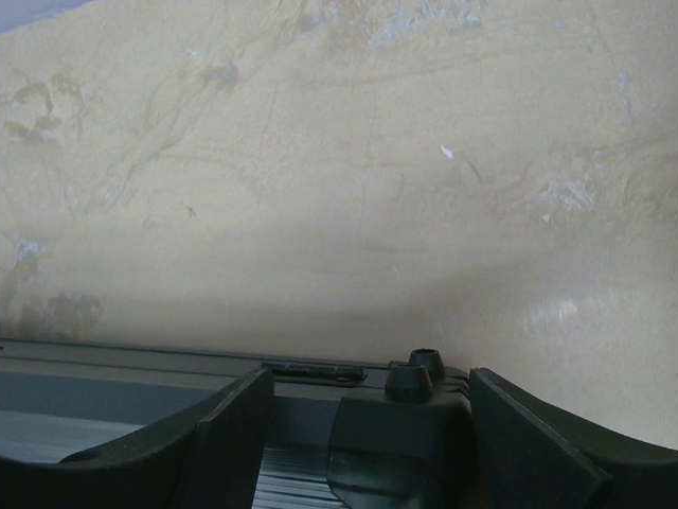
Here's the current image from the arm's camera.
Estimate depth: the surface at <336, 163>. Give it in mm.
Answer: 247
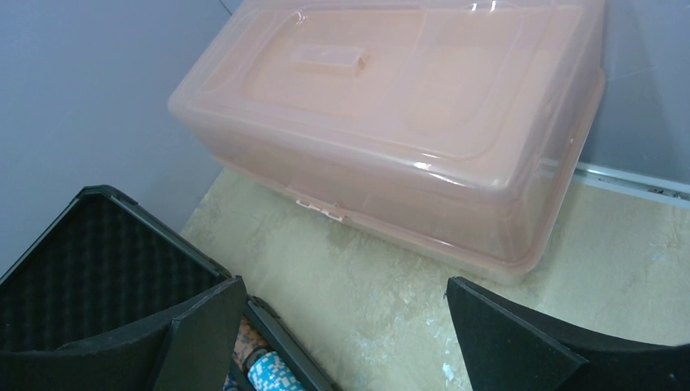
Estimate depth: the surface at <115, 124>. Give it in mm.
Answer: 498
